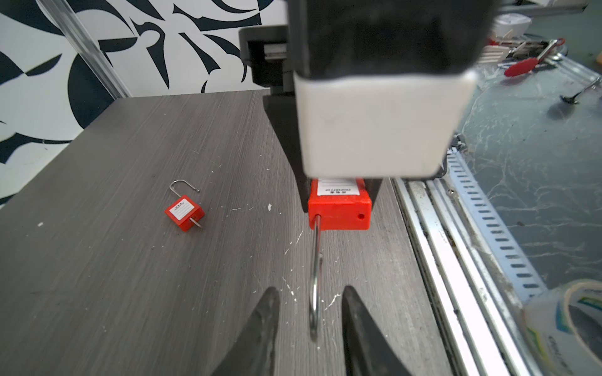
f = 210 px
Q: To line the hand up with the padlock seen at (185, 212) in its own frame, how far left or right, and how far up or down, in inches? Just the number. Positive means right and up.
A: (-7.4, -4.0)
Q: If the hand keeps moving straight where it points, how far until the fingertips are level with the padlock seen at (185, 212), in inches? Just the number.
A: 8.3
